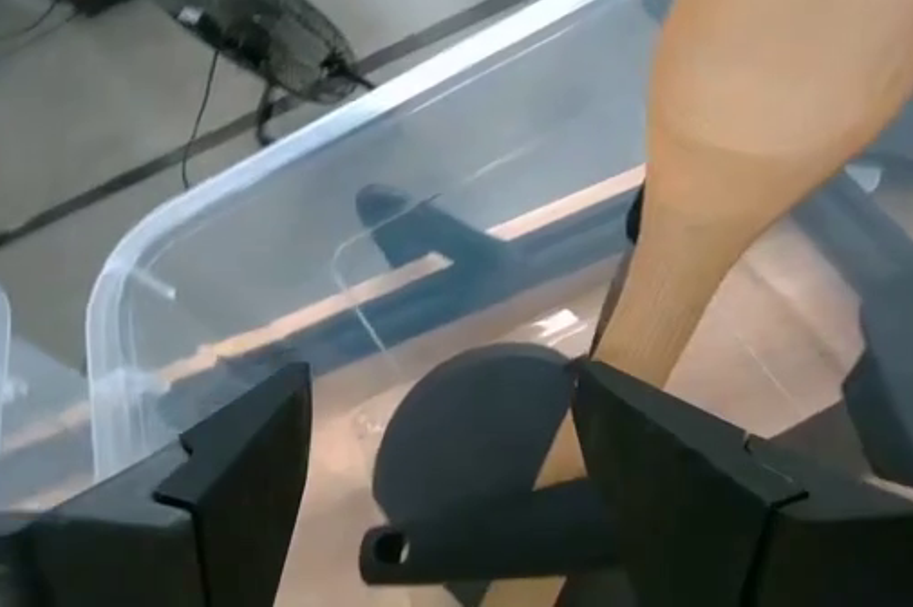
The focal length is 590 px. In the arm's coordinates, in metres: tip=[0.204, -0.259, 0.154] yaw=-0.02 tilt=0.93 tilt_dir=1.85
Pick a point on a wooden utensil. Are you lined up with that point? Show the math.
Wooden utensil: at (801, 35)
Where the gripper would land if lowered straight down: (537, 478)
Offset right in the picture ≈ 0.091 m
Offset up in the picture ≈ 0.097 m
Picture right, in the arm's axes = (cos(yaw), sin(yaw)) = (cos(-0.02), sin(-0.02)) = (1.000, -0.020)
Picture up, in the arm's axes = (-sin(yaw), cos(yaw)) = (0.020, 1.000)
Move = offset right * picture right + offset up * picture up = 0.091 * (1.000, -0.020) + 0.097 * (0.020, 1.000) = (0.093, 0.095) m
New position = tip + move = (0.204, -0.259) + (0.093, 0.095) = (0.297, -0.164) m
Length of the move = sqrt(0.093^2 + 0.095^2) = 0.133 m
Lined up (within 0.02 m)? 0.133 >= 0.02, so no
